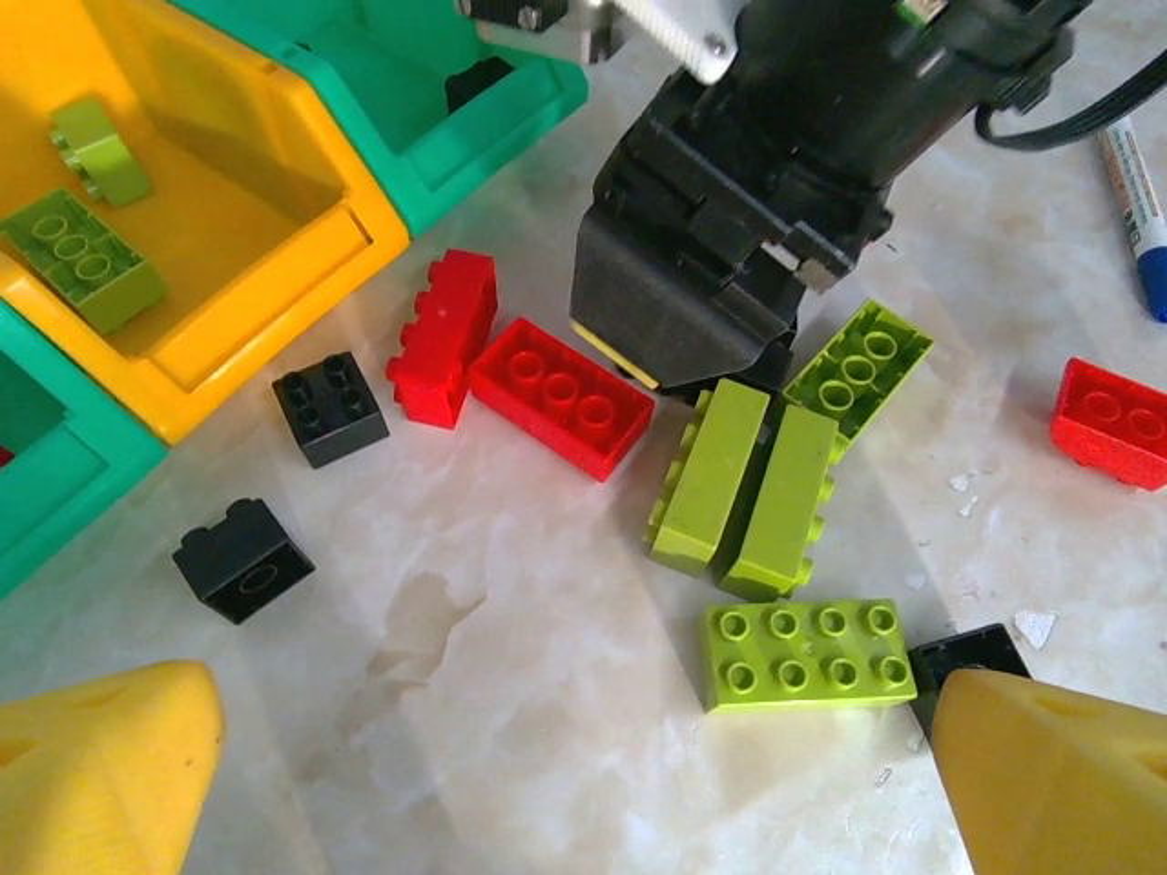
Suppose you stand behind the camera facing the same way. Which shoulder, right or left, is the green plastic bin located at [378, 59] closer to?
left
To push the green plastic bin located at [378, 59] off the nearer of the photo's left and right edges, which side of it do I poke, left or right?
right
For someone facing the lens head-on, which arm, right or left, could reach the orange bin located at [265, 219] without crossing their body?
right
